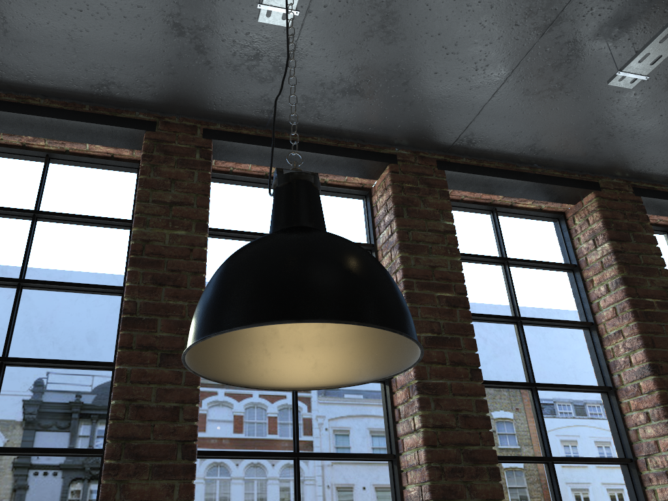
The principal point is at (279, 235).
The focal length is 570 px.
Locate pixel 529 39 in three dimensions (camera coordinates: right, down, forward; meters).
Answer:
(1.03, -0.81, 2.37)

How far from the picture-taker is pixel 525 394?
111 inches

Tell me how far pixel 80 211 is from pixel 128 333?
2.57 feet

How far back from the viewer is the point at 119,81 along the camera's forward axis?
8.35 ft

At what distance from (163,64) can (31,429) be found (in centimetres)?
157

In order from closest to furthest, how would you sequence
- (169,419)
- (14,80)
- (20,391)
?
(169,419) → (20,391) → (14,80)

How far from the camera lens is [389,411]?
259 centimetres

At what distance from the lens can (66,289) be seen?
8.27 feet

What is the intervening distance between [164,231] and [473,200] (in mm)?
1790

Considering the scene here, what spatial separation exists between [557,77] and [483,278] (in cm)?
108

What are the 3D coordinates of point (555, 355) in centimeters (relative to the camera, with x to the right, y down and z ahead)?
(142, 62, 296)

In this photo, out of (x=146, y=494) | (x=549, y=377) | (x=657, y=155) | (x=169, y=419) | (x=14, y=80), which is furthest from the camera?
(x=657, y=155)

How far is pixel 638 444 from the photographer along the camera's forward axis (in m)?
2.73

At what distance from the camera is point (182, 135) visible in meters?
2.70

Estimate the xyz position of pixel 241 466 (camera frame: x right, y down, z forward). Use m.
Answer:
(-0.15, 0.94, 2.35)

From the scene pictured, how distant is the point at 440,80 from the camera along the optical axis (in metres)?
2.57

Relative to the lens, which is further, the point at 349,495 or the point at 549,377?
the point at 549,377

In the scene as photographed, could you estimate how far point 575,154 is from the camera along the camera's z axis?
3.08m

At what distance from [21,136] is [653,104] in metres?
2.99

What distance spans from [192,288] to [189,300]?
0.20 feet

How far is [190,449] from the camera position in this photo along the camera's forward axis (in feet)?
6.77

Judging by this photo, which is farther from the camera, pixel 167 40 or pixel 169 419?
pixel 167 40

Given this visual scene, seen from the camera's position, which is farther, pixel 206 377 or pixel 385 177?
pixel 385 177
